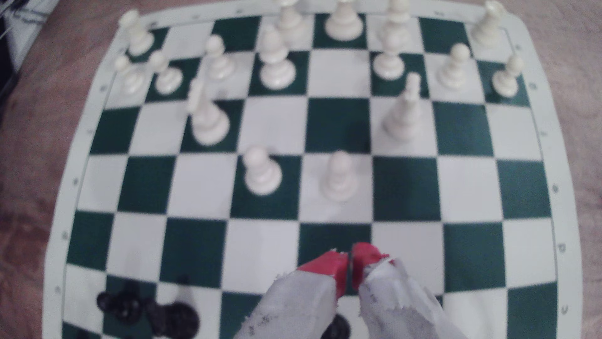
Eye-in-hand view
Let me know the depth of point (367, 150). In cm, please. 21.0 cm
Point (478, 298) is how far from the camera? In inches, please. 6.8 in
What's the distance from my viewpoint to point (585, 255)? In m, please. 0.174 m
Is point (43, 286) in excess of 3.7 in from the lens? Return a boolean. true
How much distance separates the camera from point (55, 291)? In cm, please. 18.2 cm
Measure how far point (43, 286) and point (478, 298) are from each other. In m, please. 0.267 m
